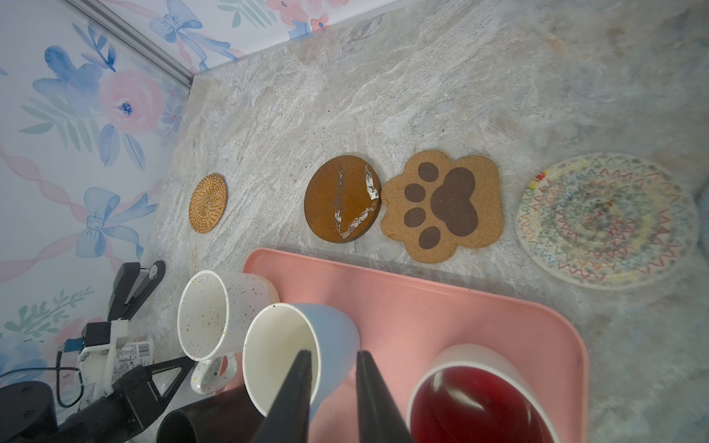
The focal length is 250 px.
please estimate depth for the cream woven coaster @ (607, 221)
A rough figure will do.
It's 22 centimeters away.

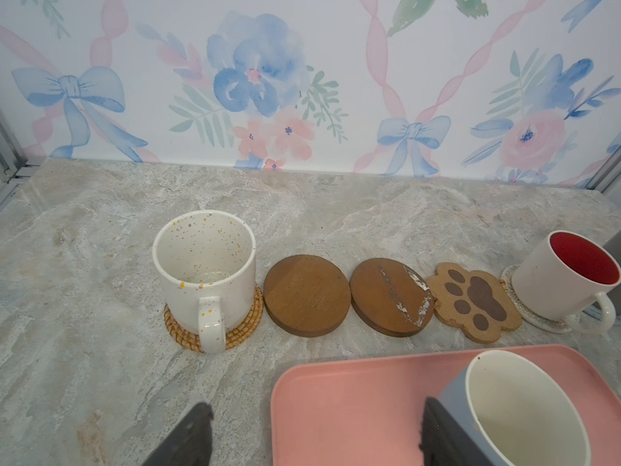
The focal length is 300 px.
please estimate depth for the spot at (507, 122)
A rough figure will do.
It's 58 centimeters away.

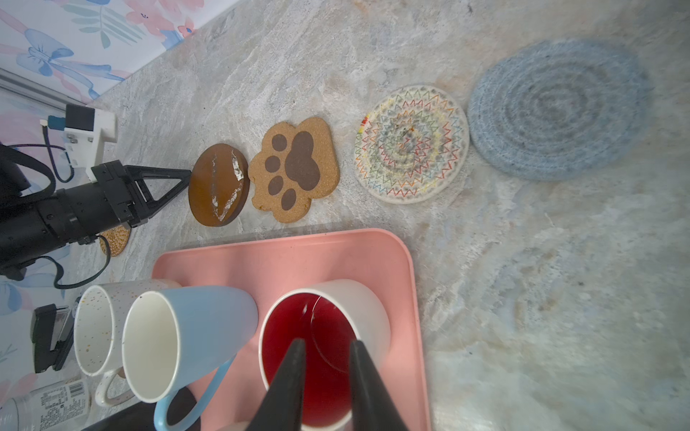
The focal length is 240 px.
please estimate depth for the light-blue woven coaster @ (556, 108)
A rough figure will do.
It's 18 centimeters away.

